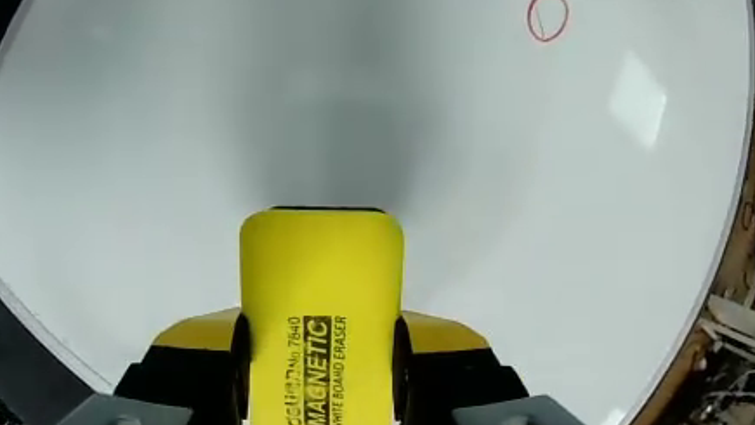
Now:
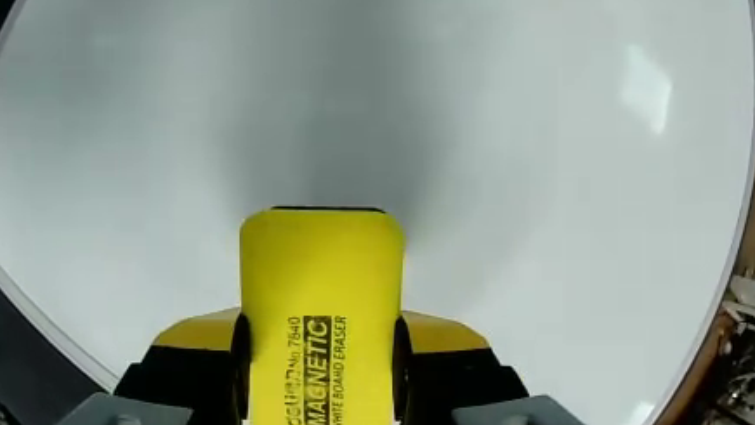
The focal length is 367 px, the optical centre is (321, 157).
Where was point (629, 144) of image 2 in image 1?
[604, 212]
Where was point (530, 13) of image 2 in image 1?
[525, 82]
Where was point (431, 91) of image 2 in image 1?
[418, 161]
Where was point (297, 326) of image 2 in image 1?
moved
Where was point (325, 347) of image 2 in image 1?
moved
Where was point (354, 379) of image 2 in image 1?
moved
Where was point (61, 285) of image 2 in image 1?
[65, 308]
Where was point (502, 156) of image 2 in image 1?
[479, 225]
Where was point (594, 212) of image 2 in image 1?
[561, 274]
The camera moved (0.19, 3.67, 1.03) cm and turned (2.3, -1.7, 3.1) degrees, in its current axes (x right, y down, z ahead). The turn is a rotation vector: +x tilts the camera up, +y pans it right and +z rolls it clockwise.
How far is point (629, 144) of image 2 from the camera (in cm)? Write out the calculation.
Match in image 1: (604, 212)
Lens distortion: too large to triangulate
Depth by eye ≈ 15.0 cm
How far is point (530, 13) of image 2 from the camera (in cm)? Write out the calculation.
Match in image 1: (525, 82)
Lens distortion: too large to triangulate
Depth by eye ≈ 15.8 cm
